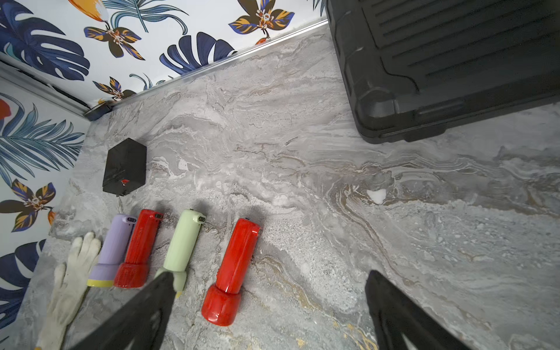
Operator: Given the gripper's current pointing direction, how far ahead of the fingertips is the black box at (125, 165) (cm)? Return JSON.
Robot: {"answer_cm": 31}
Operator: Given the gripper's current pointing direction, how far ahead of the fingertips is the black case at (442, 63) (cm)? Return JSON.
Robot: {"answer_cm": 15}
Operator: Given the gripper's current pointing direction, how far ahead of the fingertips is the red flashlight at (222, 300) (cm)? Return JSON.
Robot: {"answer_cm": 9}
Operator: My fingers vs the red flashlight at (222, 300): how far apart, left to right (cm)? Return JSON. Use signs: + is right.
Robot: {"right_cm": -6}
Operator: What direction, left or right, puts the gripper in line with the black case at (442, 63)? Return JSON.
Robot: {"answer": "right"}
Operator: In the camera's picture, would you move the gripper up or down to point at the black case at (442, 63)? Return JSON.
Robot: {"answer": "up"}
